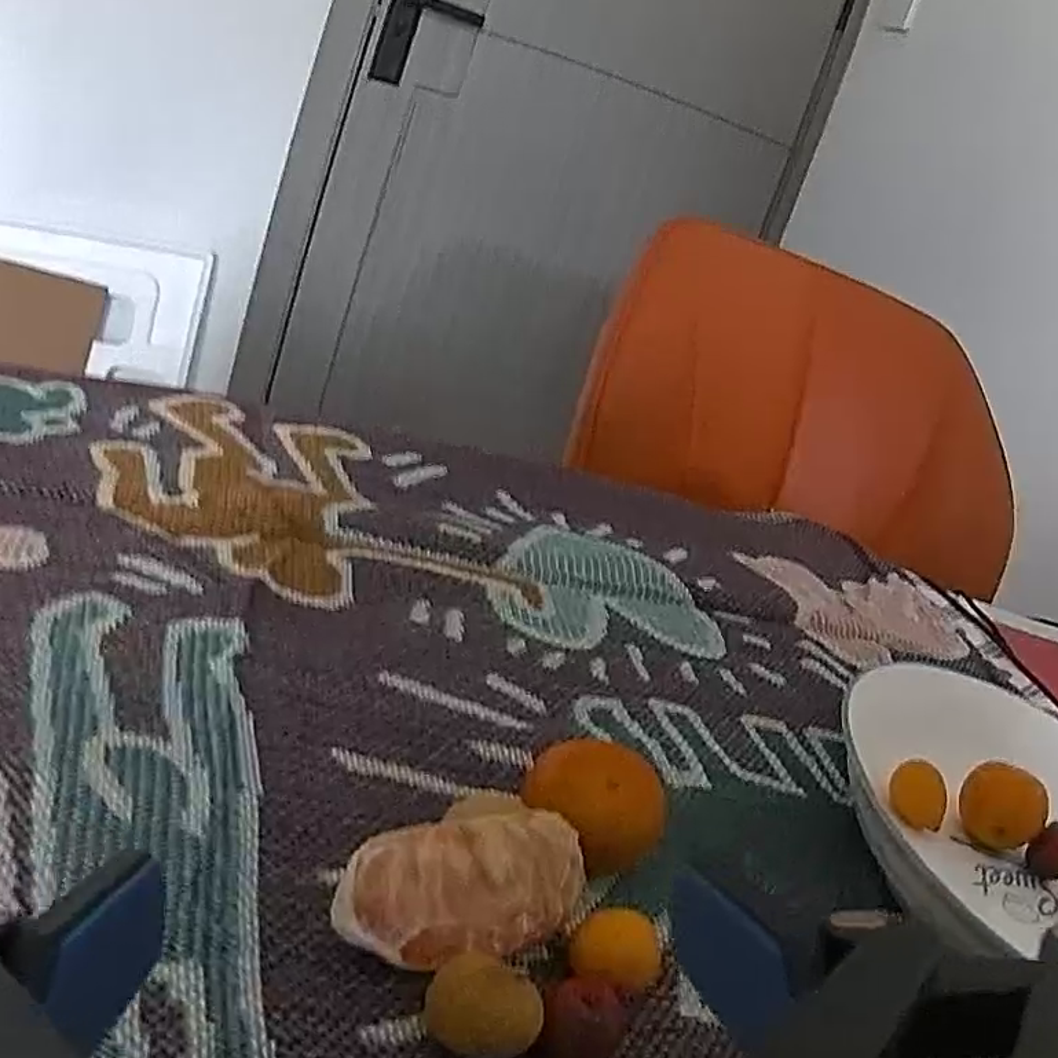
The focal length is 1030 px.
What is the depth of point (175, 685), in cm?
30.8
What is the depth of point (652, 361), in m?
0.77
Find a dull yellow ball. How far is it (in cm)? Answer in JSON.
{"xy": [483, 1006], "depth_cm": 22.2}
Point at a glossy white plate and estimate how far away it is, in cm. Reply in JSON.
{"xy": [889, 720], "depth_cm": 37.9}
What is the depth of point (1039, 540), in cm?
110.0
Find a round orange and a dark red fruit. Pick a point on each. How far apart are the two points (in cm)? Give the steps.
Round orange: at (597, 801), depth ≈ 28.1 cm
Dark red fruit: at (586, 1027), depth ≈ 22.6 cm
Difference across the image ≈ 4.6 cm
Depth difference = 28.1 - 22.6 = 5.5 cm
Total distance = √(difference across the image² + depth difference²) = √(4.6² + 5.5²) = 7.2 cm
